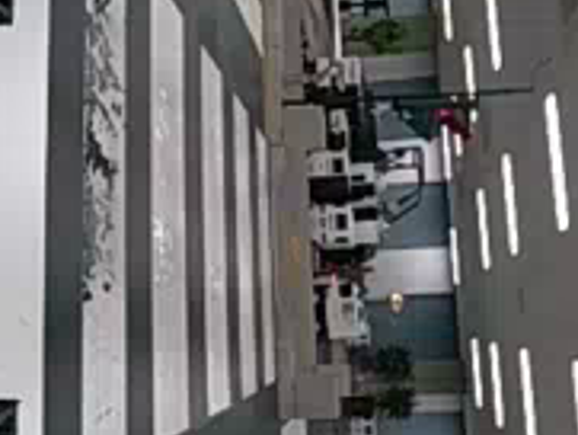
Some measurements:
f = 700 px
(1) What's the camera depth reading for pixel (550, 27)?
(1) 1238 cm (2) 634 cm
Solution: (2)
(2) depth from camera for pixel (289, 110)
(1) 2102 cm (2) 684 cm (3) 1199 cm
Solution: (2)
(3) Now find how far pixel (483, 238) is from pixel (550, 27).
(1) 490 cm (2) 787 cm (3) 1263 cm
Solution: (1)
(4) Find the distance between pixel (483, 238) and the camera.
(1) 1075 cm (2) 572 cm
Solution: (1)
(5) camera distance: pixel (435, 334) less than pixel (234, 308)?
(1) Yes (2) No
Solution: (2)
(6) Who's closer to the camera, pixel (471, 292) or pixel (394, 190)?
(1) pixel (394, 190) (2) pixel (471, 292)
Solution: (2)
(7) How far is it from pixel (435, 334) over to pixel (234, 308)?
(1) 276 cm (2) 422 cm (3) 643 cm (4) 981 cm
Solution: (4)
